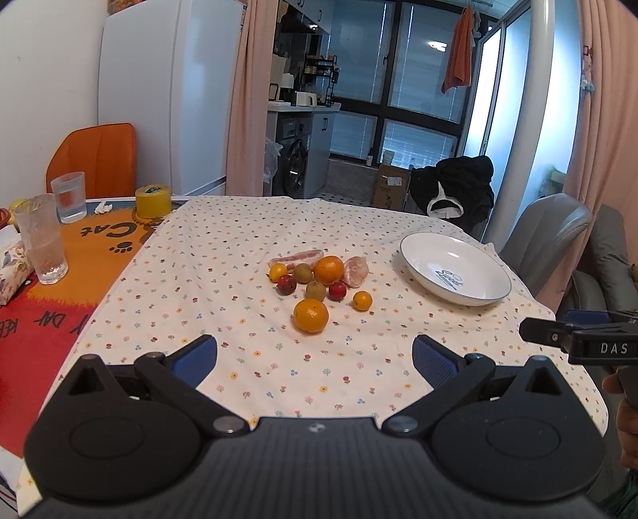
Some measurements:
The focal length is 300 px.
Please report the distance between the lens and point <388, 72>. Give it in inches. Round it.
Point <388, 72> sits 95 in from the camera.

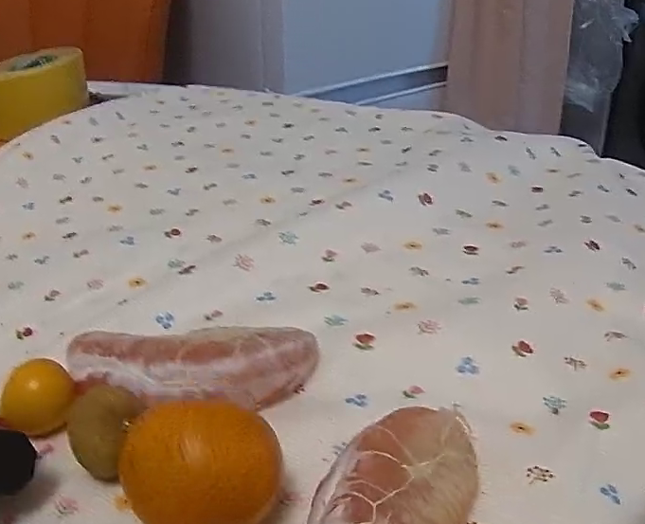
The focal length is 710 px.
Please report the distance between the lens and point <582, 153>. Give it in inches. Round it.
Point <582, 153> sits 16 in from the camera.

